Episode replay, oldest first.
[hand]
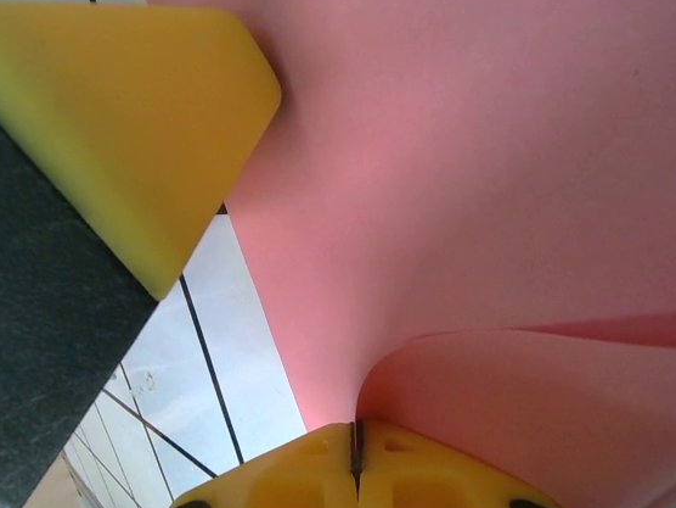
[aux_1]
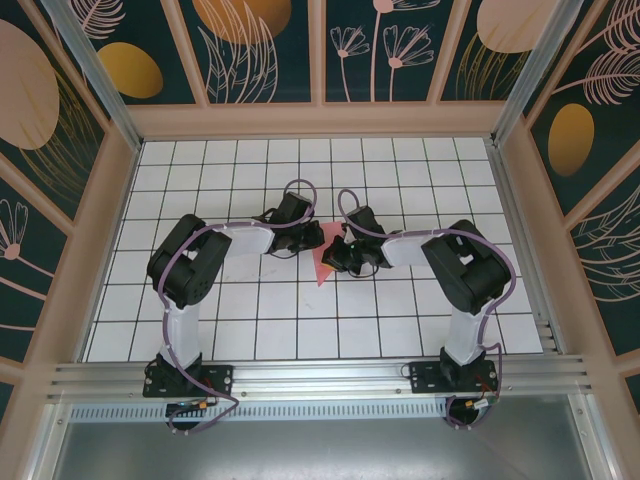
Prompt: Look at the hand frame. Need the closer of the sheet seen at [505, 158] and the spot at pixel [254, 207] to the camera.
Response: The sheet seen at [505, 158]

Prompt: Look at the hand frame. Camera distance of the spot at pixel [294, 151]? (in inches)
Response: Around 3.2 inches

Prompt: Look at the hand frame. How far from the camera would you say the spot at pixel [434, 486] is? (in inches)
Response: Around 2.7 inches

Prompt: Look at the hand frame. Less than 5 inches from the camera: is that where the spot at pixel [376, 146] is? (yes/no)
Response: Yes

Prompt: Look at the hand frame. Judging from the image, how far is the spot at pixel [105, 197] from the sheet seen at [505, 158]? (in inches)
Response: Around 1.8 inches

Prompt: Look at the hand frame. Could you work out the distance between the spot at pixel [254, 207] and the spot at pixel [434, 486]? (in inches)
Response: Around 2.4 inches

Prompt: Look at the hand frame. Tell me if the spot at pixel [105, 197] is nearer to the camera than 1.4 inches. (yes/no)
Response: No

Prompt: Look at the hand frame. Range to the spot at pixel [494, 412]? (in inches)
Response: Around 2.6 inches

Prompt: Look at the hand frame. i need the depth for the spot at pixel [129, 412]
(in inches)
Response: Around 9.6 inches

